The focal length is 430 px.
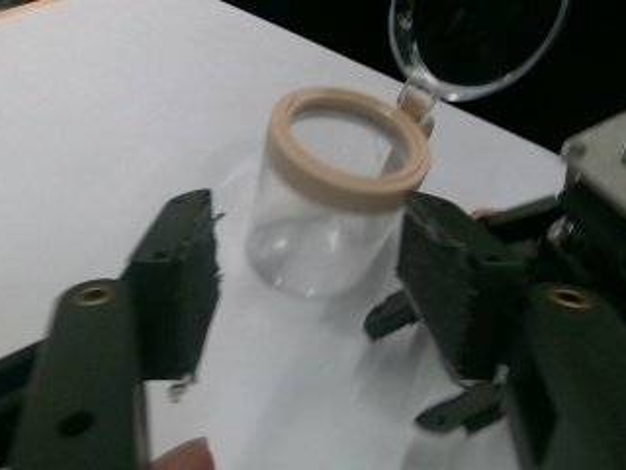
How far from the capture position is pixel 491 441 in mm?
223

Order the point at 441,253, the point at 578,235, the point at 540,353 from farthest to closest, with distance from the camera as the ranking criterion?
the point at 578,235, the point at 441,253, the point at 540,353

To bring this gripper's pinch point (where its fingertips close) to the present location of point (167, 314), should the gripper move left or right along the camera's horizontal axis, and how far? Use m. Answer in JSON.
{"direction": "left", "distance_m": 0.028}

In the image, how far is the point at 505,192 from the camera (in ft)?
1.198

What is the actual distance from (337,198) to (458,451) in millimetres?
141

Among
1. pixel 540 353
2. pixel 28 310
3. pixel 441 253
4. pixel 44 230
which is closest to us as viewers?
pixel 540 353

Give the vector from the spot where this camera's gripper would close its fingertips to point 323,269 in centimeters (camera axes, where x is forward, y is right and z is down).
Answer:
(11.6, 0.4, 1.6)

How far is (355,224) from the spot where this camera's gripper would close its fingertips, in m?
0.088

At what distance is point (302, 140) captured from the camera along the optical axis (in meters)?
0.208

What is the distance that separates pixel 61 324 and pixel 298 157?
13.2 cm

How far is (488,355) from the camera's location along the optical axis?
8.3 centimetres

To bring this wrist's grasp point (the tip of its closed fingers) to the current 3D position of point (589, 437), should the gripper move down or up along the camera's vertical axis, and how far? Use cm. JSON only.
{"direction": "down", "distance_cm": 2.1}

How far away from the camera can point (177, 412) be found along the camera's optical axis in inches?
7.54

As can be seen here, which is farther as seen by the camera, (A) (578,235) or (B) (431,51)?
(B) (431,51)

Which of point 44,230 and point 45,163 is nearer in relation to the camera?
point 44,230

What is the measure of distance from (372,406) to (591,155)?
148 millimetres

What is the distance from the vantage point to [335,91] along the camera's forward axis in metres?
0.224

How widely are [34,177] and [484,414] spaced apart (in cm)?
28.3

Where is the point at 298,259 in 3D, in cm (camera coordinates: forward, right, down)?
(22.6, -0.8, 1.3)

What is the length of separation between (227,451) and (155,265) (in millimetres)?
146

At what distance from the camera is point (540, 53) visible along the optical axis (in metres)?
0.188

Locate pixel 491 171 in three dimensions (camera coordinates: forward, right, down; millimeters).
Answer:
(380, 154, -55)

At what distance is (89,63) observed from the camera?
1.134ft

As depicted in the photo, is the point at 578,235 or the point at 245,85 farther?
the point at 245,85

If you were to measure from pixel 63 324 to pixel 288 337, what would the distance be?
0.572 ft

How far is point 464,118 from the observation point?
428 millimetres

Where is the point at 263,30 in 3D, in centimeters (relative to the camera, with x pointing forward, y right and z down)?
(45.3, -5.5, -22.0)
